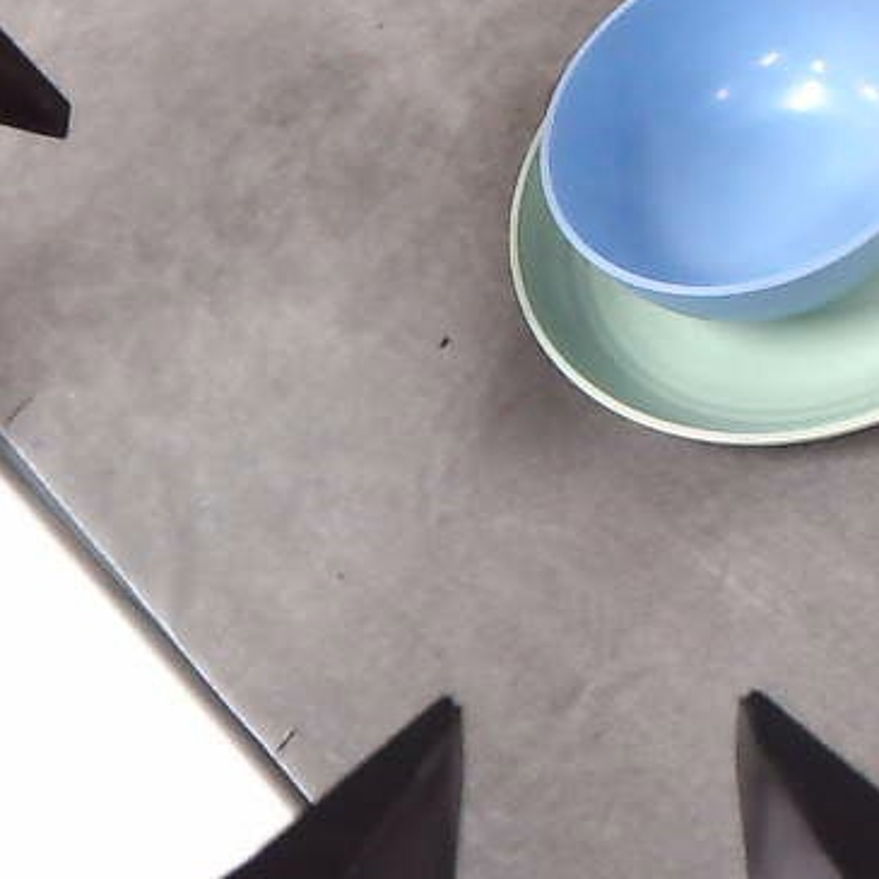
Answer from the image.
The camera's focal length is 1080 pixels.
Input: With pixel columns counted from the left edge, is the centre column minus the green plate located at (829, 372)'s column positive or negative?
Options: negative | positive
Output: negative
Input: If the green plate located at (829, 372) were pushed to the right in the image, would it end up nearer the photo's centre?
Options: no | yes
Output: no
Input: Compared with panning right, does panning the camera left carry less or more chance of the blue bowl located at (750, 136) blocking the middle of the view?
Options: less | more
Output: less
